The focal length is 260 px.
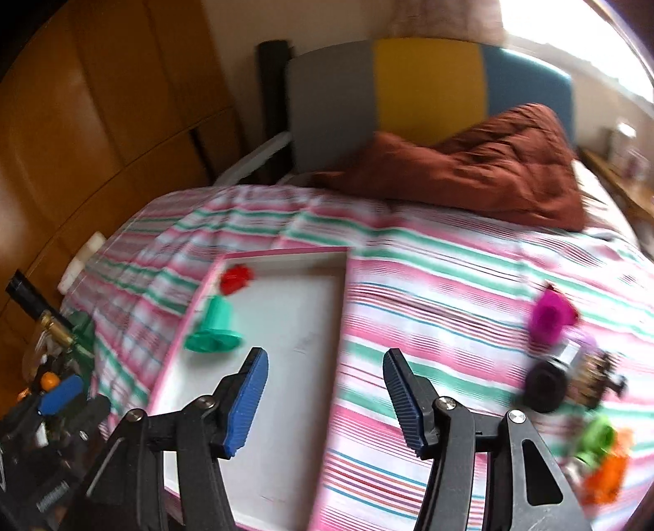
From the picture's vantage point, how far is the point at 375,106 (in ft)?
2.485

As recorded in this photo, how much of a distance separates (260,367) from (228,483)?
161 mm

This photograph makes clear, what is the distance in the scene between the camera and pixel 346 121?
0.832 m

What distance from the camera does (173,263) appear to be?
0.397 metres

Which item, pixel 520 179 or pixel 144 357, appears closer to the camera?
pixel 144 357

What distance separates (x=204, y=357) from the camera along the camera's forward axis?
0.250 metres

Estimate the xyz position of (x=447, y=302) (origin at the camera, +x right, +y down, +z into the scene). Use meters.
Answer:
(0.131, 0.038, 0.253)

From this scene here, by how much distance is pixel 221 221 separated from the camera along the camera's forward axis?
18.25 inches

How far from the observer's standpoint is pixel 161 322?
309 millimetres

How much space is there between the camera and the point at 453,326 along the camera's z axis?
0.760 ft

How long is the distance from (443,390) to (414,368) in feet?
0.113

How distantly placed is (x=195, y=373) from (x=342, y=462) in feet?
0.597

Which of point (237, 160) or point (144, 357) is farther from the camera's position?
point (237, 160)

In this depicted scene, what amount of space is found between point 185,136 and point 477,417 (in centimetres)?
133.1

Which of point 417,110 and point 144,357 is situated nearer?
point 144,357

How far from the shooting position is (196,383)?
0.745ft

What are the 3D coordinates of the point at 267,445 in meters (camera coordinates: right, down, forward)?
(-0.051, 0.153, 0.174)
